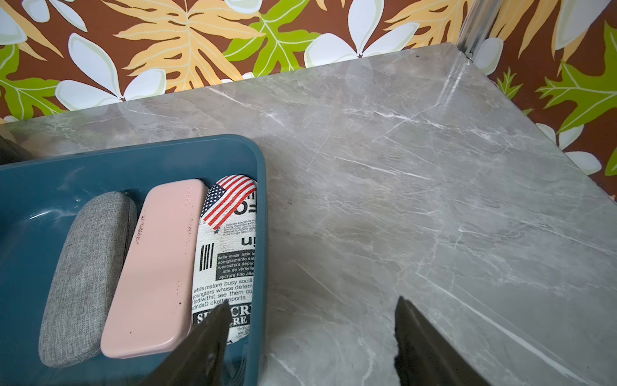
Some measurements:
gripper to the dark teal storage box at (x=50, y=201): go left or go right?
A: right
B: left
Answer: B: left
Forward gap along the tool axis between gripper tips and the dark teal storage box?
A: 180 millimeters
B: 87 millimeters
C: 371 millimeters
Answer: A: 180 millimeters
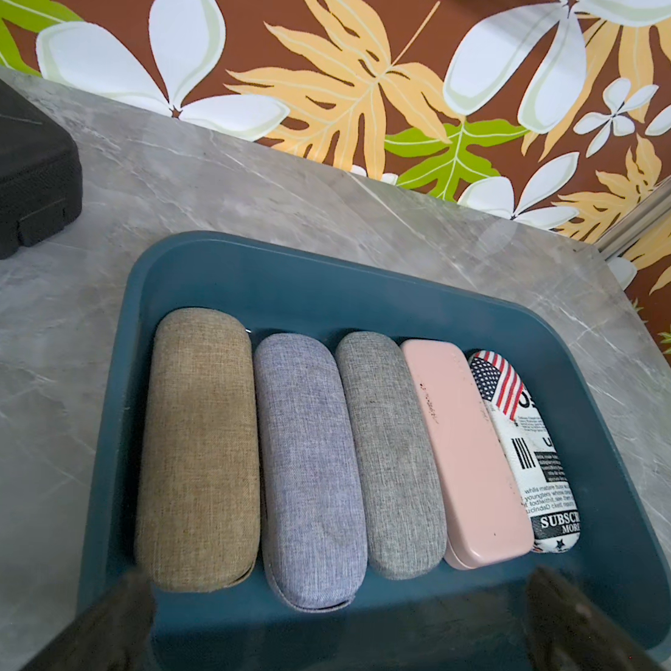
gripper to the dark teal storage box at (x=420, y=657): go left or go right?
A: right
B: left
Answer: A: right
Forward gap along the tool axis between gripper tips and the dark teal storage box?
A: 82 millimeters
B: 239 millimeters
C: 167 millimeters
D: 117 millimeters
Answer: A: 82 millimeters
